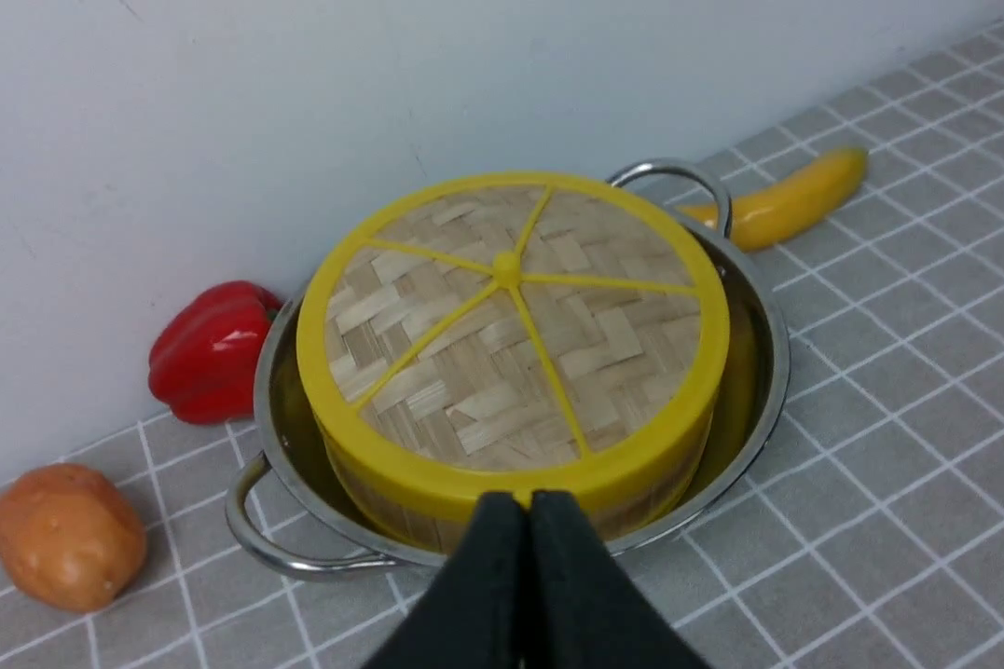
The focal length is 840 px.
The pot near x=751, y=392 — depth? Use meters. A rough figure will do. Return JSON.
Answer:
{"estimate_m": 0.43}
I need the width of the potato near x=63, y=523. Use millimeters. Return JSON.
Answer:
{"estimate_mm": 79}
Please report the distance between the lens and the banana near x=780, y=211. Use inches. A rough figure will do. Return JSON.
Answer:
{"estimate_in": 23}
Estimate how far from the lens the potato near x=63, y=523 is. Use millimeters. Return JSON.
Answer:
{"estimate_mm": 413}
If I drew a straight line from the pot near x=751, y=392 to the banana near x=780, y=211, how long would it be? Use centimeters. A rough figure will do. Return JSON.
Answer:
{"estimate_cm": 20}
